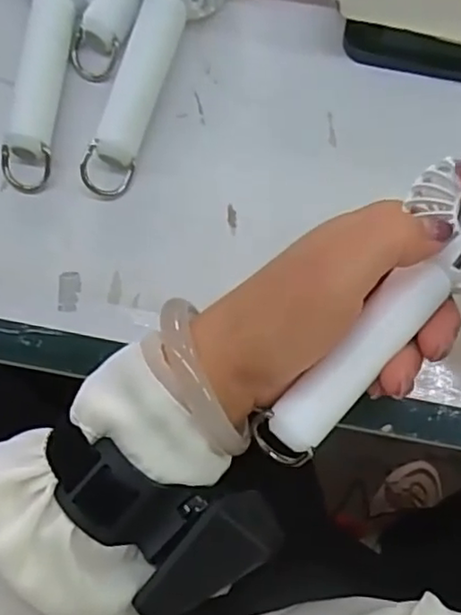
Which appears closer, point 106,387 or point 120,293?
point 106,387

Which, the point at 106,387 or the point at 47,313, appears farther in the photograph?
the point at 47,313

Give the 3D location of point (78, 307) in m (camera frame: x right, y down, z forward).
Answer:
(-0.087, 0.001, 0.379)

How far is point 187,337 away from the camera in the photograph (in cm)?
25.3

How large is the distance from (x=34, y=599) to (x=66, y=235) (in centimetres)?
20.9

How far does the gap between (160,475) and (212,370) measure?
49mm

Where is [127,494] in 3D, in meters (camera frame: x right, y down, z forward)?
(-0.040, 0.074, 0.250)

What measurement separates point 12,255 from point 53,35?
0.130 m

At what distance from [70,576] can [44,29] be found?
0.307 m

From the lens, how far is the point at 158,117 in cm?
39.3

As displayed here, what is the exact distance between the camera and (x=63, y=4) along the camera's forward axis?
0.401 m

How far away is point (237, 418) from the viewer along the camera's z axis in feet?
0.867

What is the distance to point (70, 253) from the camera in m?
0.387

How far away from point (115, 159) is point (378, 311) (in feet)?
0.642

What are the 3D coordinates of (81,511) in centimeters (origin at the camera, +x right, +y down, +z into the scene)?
(-6.0, 8.2, 25.4)

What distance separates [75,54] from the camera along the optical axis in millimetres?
408

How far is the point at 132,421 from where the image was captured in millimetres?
250

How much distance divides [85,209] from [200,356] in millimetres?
174

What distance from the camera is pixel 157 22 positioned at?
1.259 ft

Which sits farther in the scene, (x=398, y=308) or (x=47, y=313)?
(x=47, y=313)

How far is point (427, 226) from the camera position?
0.238m
